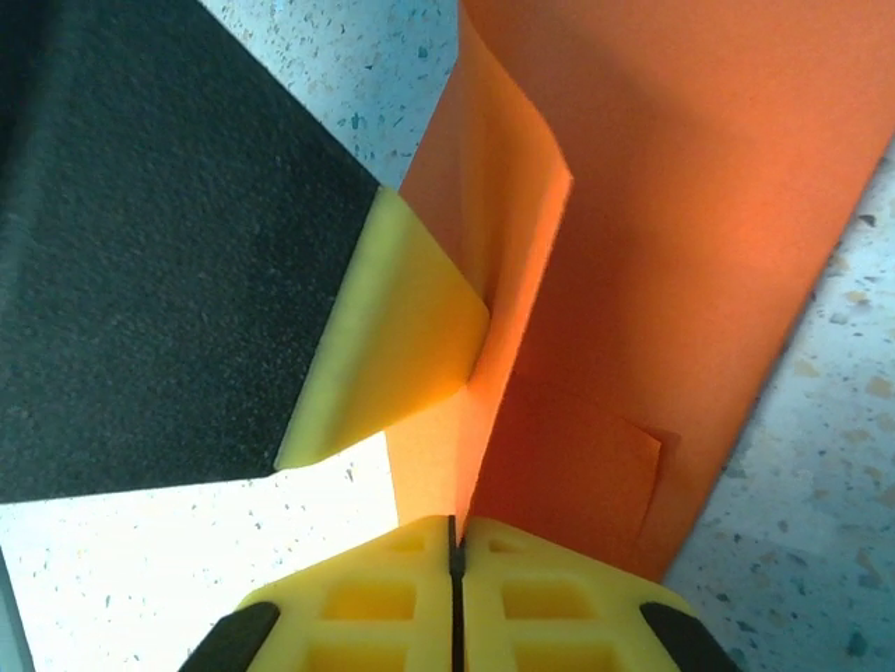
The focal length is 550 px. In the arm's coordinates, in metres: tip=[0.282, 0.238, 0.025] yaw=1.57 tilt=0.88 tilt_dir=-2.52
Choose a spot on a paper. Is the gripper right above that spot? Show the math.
Paper: at (673, 209)
Going straight down, the gripper lands at: (506, 534)
Error right in the picture ≈ 0.037 m
Error up in the picture ≈ 0.057 m
Picture right, in the arm's axes = (cos(yaw), sin(yaw)) = (cos(1.57), sin(1.57)) = (0.001, 1.000)
Picture up, in the arm's axes = (-sin(yaw), cos(yaw)) = (-1.000, 0.001)
Move = error right × picture right + error up × picture up = 0.037 × (0.001, 1.000) + 0.057 × (-1.000, 0.001) = (-0.057, 0.037) m
Target = tip + move = (0.282, 0.238) + (-0.057, 0.037) = (0.225, 0.275) m
Length of the move = √((-0.057)² + 0.037²) = 0.068 m
Lined up (within 0.02 m)? 0.068 ≥ 0.02, so no
